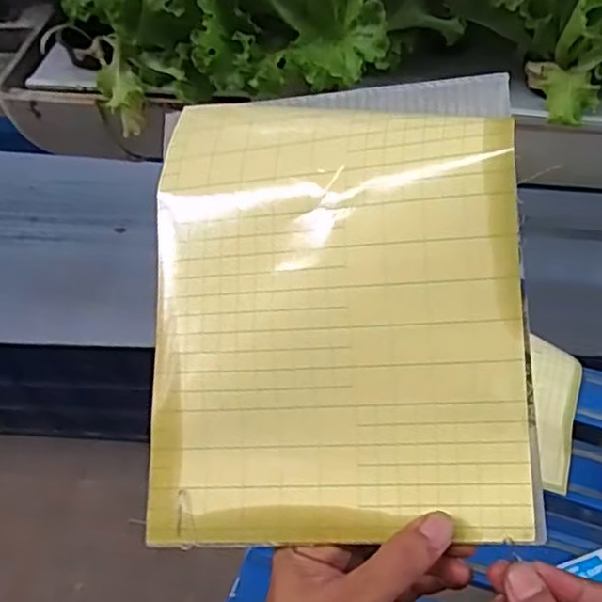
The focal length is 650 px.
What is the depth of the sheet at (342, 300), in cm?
33.8
